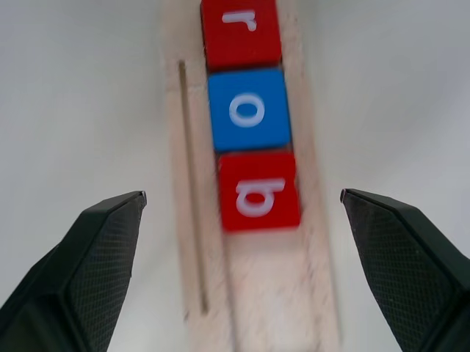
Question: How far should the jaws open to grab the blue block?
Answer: Roughly 0.032 meters.

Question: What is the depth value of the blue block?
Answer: Its depth is about 0.123 meters.

